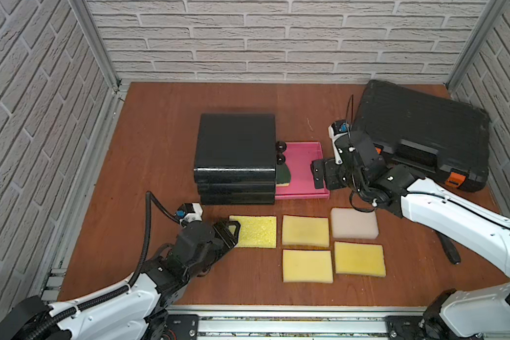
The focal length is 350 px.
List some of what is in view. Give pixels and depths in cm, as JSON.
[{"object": "green wavy scouring sponge", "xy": [283, 178], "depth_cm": 96.6}, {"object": "black drawer cabinet", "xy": [235, 154], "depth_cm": 83.5}, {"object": "black plastic tool case", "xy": [447, 140], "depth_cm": 100.1}]
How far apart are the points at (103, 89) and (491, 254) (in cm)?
117.2
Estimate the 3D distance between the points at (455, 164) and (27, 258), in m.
1.093
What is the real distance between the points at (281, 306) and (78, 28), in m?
0.945
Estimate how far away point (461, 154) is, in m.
0.967
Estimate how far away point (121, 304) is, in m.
0.552
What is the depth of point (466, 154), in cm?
96.5
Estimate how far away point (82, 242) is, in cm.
89.8
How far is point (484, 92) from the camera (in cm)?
109.4
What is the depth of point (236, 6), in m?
1.047
